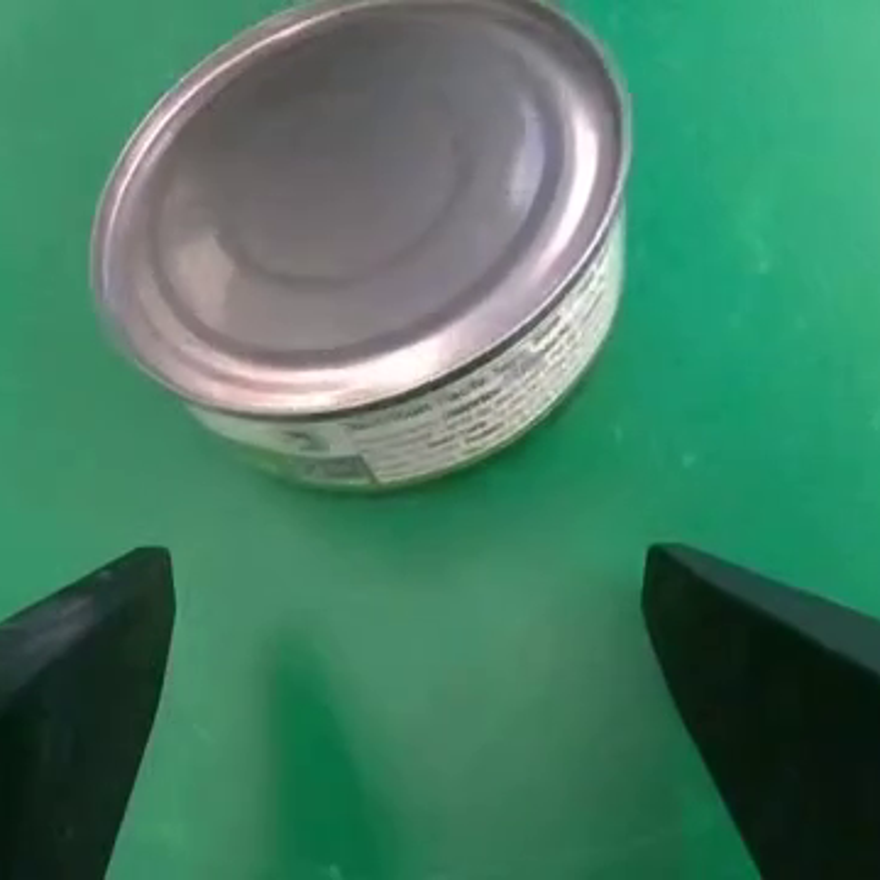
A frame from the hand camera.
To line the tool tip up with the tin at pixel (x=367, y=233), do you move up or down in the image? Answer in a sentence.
The gripper should go up.
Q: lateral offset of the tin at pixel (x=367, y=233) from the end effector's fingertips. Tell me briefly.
Something like 0.007 meters to the left.
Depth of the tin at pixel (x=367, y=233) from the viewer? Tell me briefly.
0.108 meters or so.
